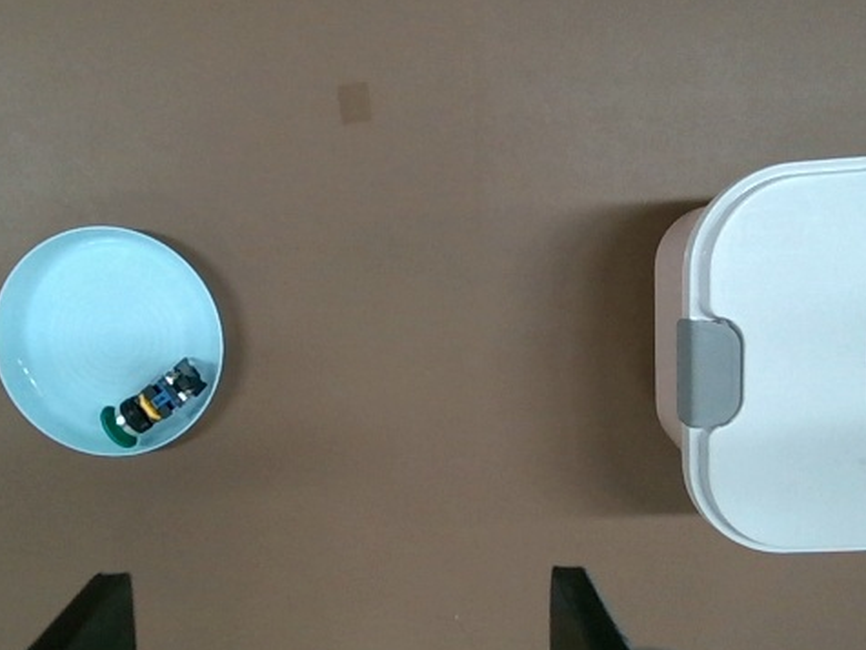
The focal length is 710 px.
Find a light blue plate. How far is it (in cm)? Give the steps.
Location: (100, 310)
Edge pixels: (108, 228), (108, 454)
Size in the image = 454 - 228 = 226 px
Actual size ~ 18.1 cm
Distance = focal length * actual size / size in the image = 710 * 18.1 / 226 = 56.9 cm
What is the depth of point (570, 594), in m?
0.135
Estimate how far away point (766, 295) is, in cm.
40.5
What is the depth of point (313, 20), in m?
0.539
